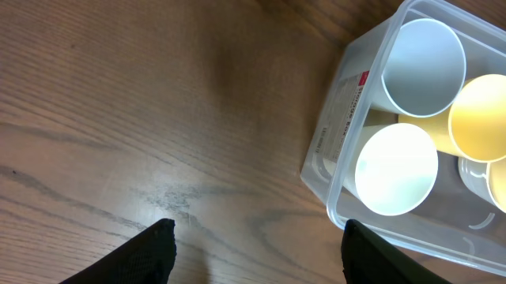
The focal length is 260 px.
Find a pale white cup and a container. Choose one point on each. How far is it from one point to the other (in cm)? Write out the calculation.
Pale white cup: at (392, 170), depth: about 21.3 cm
Container: at (452, 229), depth: about 33.3 cm
Offset in the image plane: about 17.0 cm
Depth offset = 33.3 - 21.3 = 12.0 cm
Total distance = sqrt(offset in the image plane^2 + depth offset^2) = sqrt(17.0^2 + 12.0^2) = 20.8 cm
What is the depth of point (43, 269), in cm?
25.2
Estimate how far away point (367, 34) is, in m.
0.251
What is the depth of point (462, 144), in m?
0.225
